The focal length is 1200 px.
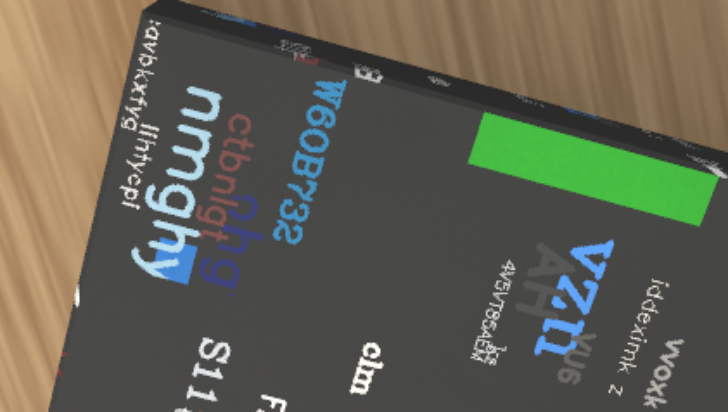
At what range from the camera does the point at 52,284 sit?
18.9 cm

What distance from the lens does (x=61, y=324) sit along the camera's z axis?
191 mm

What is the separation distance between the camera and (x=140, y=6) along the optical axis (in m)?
0.180

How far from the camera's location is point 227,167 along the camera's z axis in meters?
0.157

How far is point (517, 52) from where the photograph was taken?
0.609ft

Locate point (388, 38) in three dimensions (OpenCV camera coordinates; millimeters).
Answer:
(4, -25, 184)

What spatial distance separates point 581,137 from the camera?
159 millimetres

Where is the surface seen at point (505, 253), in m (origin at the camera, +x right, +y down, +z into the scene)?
(0.019, 0.006, 0.162)

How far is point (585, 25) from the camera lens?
185 millimetres

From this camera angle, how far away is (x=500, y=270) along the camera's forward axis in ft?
0.533

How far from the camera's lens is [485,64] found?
18.6 centimetres
